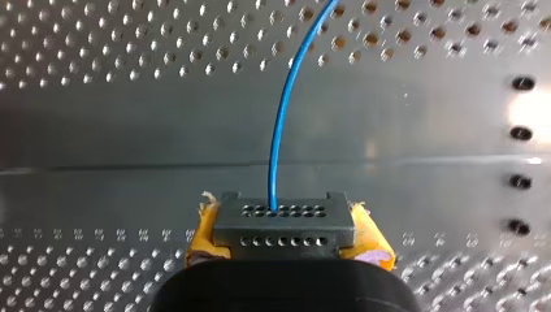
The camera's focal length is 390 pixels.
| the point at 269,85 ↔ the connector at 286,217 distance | 163 millimeters |
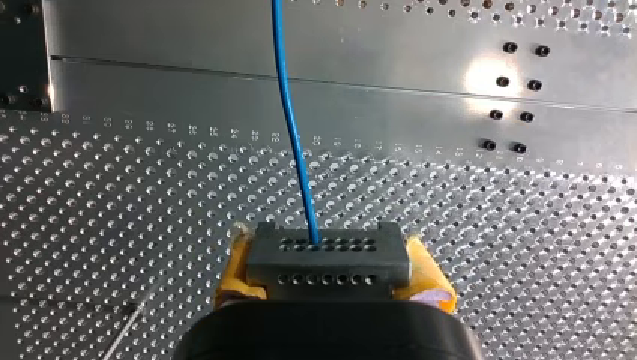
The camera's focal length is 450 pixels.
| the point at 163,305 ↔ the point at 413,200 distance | 293 millimeters |
